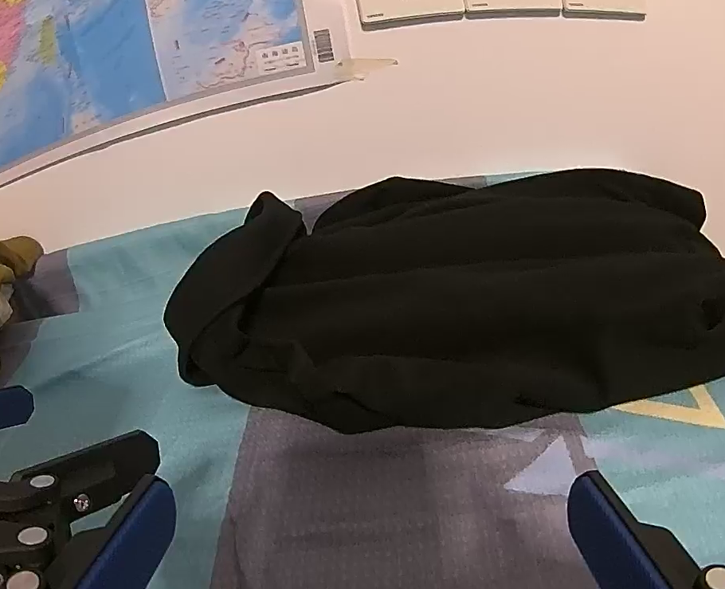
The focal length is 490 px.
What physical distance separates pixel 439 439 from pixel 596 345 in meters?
0.09

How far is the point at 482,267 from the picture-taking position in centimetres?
27.3

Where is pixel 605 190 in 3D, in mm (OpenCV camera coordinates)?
(200, -90, 367)

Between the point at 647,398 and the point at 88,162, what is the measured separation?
492mm

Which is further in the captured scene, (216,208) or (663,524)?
(216,208)

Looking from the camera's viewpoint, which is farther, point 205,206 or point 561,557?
point 205,206

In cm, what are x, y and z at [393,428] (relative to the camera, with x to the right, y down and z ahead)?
(1.5, 6.3, 22.8)

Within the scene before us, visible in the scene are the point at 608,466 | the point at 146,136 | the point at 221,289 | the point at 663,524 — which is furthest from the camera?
the point at 146,136

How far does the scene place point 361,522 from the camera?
185 millimetres

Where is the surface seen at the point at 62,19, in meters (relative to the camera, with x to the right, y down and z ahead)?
(-0.277, -0.265, 0.343)

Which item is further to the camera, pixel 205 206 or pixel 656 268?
pixel 205 206

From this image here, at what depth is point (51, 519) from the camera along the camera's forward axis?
92 millimetres

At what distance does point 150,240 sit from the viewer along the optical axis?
442mm

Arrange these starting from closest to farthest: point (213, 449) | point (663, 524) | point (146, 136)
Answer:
1. point (663, 524)
2. point (213, 449)
3. point (146, 136)

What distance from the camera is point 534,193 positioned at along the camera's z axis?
0.36 m

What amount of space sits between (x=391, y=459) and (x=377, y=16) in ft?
1.10

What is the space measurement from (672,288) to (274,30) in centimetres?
34.8

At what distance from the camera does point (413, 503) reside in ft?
0.62

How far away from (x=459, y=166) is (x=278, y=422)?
278mm

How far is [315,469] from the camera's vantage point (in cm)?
21.6

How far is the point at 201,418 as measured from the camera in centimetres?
26.2

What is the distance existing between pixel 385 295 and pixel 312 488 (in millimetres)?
108

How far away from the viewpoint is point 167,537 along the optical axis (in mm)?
98
